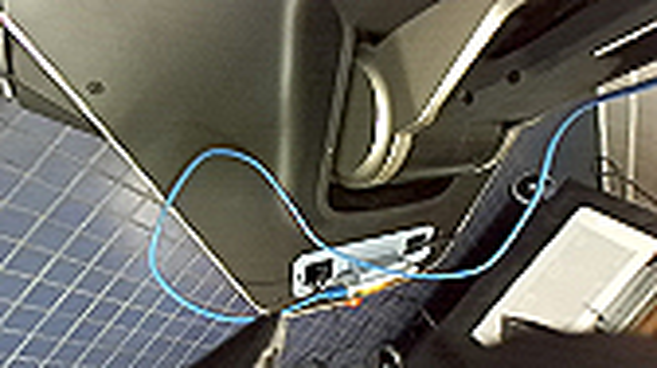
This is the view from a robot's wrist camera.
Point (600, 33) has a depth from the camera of 18 cm.
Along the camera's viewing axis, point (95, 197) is 57 cm out.
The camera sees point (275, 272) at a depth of 38 cm.
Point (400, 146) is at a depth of 28 cm.
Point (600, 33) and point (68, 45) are 31 cm apart.
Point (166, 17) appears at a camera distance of 25 cm.
